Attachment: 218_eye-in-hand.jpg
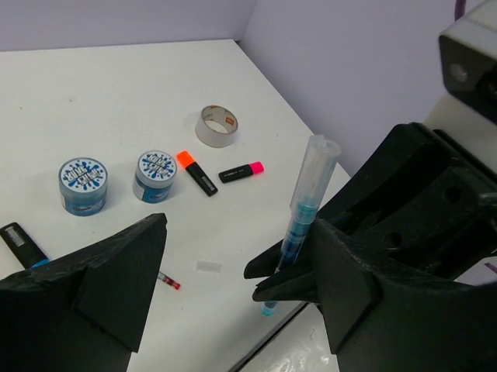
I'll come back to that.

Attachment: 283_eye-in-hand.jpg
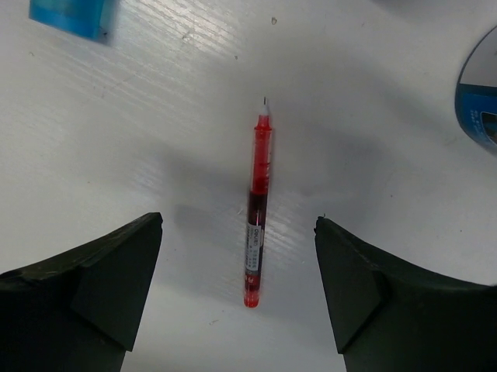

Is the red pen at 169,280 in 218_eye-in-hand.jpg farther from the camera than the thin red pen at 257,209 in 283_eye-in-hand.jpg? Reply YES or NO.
YES
